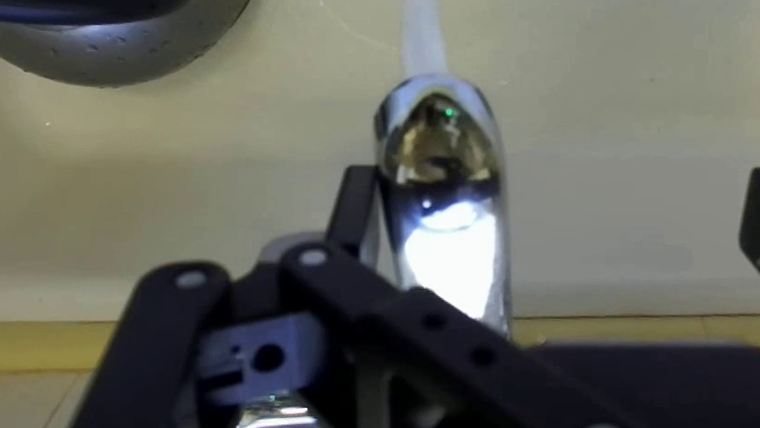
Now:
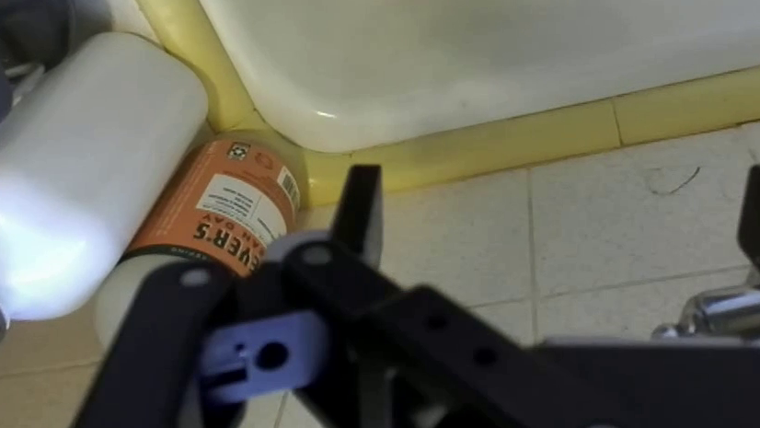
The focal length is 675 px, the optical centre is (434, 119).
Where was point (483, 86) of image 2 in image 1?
[66, 286]
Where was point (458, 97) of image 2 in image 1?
[39, 292]
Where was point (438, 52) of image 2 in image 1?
[51, 242]
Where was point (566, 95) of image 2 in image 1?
hidden
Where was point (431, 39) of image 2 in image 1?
[54, 226]
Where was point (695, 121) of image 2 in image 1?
hidden
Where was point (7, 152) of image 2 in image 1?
out of view
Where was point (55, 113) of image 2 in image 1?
out of view
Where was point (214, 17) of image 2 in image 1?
out of view
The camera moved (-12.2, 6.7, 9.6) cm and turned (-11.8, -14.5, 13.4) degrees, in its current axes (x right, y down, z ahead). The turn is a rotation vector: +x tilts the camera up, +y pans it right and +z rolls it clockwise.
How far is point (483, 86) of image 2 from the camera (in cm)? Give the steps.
Match in image 1: (66, 286)
Lens distortion: small
Without the rotation = (66, 286) rotated by (11.8, 14.5, -13.4) degrees = (299, 188)
Shift in x = 299 - 483 = -184 px
Pixels from centre = 299 - 434 = -135 px
Depth = (focal length × move right - pixels from centre × move ahead) / shift = (675 × (-12.2) - (-135) × 9.6) / (-184) = (-8235 - (-1296)) / (-184) = -6939 / (-184) = 37.7 cm
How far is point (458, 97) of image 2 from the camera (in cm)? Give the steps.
Match in image 1: (39, 292)
Lens distortion: small
Without the rotation = (39, 292) rotated by (11.8, 14.5, -13.4) degrees = (279, 197)
Shift in x = 279 - 458 = -179 px
Pixels from centre = 279 - 434 = -155 px
Depth = (focal length × move right - pixels from centre × move ahead) / shift = (675 × (-12.2) - (-155) × 9.6) / (-179) = (-8235 - (-1488)) / (-179) = -6747 / (-179) = 37.7 cm
